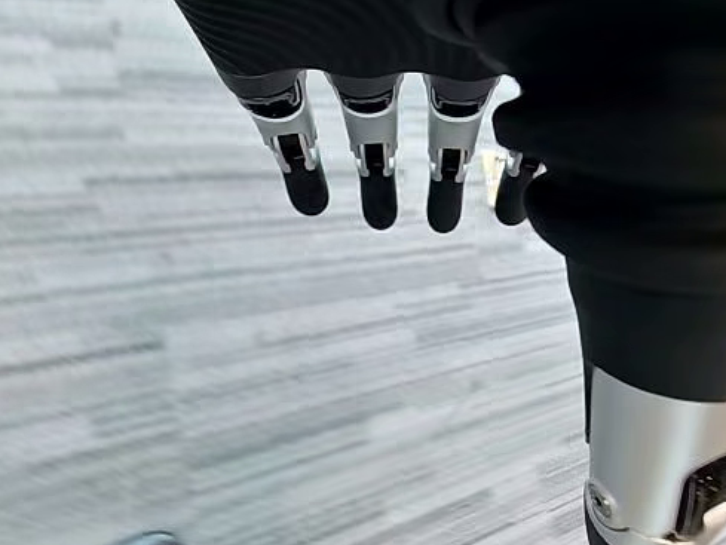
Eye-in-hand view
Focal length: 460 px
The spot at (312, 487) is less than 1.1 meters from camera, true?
Yes.
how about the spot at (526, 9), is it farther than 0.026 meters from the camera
Yes.
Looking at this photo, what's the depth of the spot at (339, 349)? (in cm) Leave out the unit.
64.5
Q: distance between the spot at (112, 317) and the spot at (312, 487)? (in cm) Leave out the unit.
31.6
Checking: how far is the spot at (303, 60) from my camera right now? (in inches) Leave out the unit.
3.5
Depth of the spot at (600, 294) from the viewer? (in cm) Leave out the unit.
6.3
